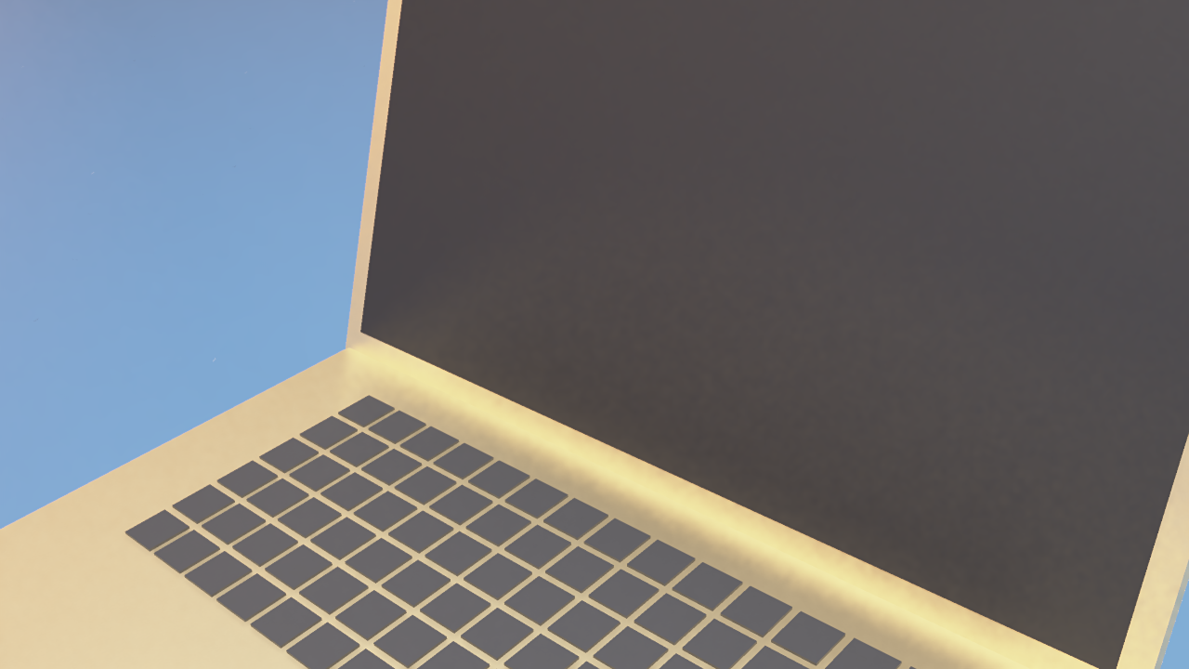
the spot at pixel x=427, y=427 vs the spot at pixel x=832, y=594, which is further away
spot at pixel x=427, y=427

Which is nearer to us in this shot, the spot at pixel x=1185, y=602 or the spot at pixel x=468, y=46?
spot at pixel x=1185, y=602

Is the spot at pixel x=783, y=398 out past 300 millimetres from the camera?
Yep

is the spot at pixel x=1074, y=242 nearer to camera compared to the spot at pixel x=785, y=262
Yep

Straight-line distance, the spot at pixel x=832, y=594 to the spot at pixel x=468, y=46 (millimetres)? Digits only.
247

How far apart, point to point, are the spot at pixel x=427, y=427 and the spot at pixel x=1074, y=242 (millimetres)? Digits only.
253

